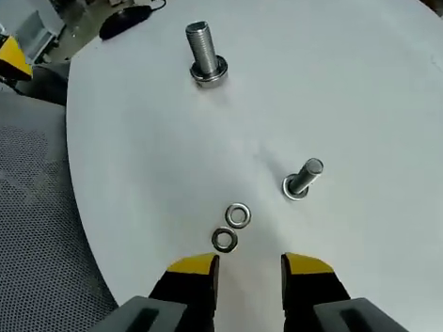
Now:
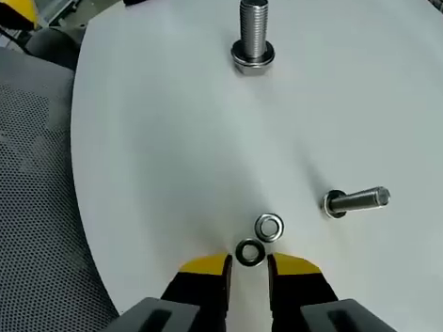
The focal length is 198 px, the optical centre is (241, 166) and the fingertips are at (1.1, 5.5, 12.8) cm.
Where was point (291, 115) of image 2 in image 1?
[247, 115]
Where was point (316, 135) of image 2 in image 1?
[272, 129]
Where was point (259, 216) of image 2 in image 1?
[228, 207]
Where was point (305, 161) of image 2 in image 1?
[266, 153]
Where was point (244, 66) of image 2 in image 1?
[202, 81]
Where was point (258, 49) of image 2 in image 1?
[211, 65]
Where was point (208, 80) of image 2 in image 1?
[175, 98]
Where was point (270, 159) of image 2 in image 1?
[232, 157]
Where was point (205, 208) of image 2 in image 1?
[184, 207]
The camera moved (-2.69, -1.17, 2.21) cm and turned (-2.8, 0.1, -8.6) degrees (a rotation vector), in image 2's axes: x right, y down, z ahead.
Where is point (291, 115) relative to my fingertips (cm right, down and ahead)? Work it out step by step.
Match in image 1: (247, 115)
Lens distortion: small
Corrected for the turn = (247, 115) rotated by (2.8, -0.1, 8.6) degrees = (255, 106)
Shift in x = 255 - 291 = -36 px
Pixels from centre = 255 - 241 = 14 px
Depth = (focal length × move right - pixels from centre × move ahead) / shift = (198 × (-2.69) - 14 × 2.21) / (-36) = (-532.62 - 30.94) / (-36) = -563.56 / (-36) = 15.7 cm
Right of the camera ≈ 4.1 cm
Down from the camera ≈ -4.3 cm
Offset = (right, down, depth) - fingertips = (4.1, -4.3, 15.7) - (1.1, 5.5, 12.8) = (3.0, -9.8, 2.9) cm
If I closed now, would that point be between the fingertips? no
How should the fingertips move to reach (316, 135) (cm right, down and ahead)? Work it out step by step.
Match in image 1: (272, 129)
Lens distortion: too large to triangulate
Depth ≈ 14.6 cm
Right of the camera ≈ 5.9 cm
Down from the camera ≈ -2.4 cm
Offset = (right, down, depth) - fingertips = (5.9, -2.4, 14.6) - (1.1, 5.5, 12.8) = (4.8, -7.9, 1.8) cm
If I closed now, would that point be between the fingertips? no
